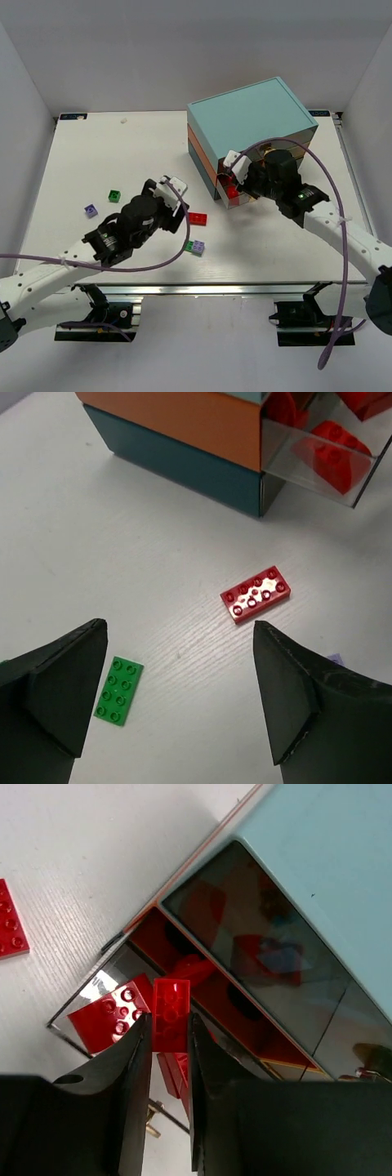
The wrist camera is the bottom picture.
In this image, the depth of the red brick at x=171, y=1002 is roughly 14.3 centimetres.
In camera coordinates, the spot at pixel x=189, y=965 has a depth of 23.1 centimetres.
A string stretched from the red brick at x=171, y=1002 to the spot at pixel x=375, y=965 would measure 9.1 centimetres.
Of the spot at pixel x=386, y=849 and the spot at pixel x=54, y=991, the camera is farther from the spot at pixel x=54, y=991.
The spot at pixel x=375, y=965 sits 14.1 centimetres from the camera.
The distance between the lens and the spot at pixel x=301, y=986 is 16.3 centimetres.
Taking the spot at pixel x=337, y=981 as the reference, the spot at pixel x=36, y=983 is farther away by 14.2 centimetres.
